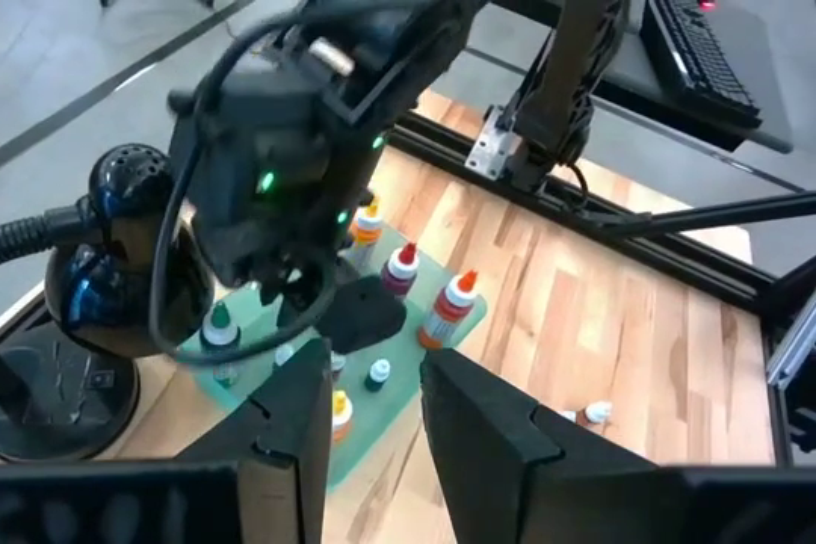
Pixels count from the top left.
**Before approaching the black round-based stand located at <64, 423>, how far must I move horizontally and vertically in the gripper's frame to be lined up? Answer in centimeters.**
It's 23.0 cm to the left and 18.8 cm down.

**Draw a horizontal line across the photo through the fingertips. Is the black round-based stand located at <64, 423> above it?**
No.

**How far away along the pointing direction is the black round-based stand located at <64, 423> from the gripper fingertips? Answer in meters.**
Approximately 0.228 m.

